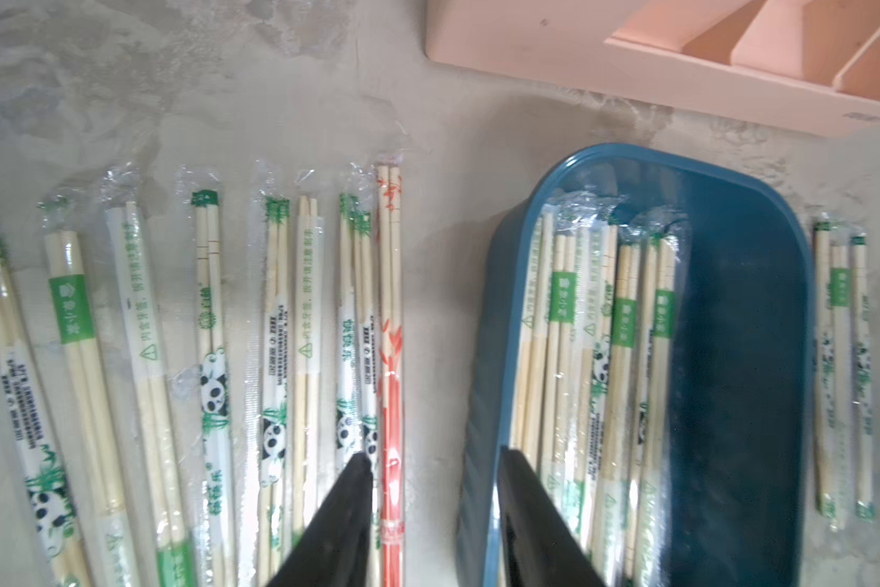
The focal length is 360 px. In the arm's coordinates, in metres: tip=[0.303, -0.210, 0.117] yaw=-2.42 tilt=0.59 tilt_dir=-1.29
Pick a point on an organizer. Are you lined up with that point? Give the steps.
Organizer: pixel (821, 46)
Spot straight below the gripper: (391, 383)
Error right in the image ≈ 0.250 m
Error up in the image ≈ 0.181 m
Image right, in the arm's axes = (cos(yaw), sin(yaw)) = (cos(-2.42), sin(-2.42)) = (-0.751, -0.661)
Image up, in the arm's axes = (-sin(yaw), cos(yaw)) = (0.661, -0.751)
Move = error right × image right + error up × image up = 0.250 × (-0.751, -0.661) + 0.181 × (0.661, -0.751) = (-0.068, -0.301) m
New position = tip + move = (0.303, -0.210) + (-0.068, -0.301) = (0.235, -0.511) m
Length of the move = √((-0.068)² + (-0.301)²) = 0.309 m
Lined up (within 0.02 m)? 0.309 ≥ 0.02, so no
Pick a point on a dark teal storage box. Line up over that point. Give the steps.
Dark teal storage box: pixel (743, 338)
Spot straight below the gripper: (391, 383)
Error right in the image ≈ 0.196 m
Error up in the image ≈ 0.019 m
Image right, in the arm's axes = (cos(yaw), sin(yaw)) = (cos(-2.42), sin(-2.42)) = (-0.751, -0.661)
Image up, in the arm's axes = (-sin(yaw), cos(yaw)) = (0.661, -0.751)
Move = error right × image right + error up × image up = 0.196 × (-0.751, -0.661) + 0.019 × (0.661, -0.751) = (-0.135, -0.144) m
New position = tip + move = (0.303, -0.210) + (-0.135, -0.144) = (0.168, -0.354) m
Length of the move = √((-0.135)² + (-0.144)²) = 0.197 m
Lined up to begin with (within 0.02 m)? 0.197 ≥ 0.02, so no
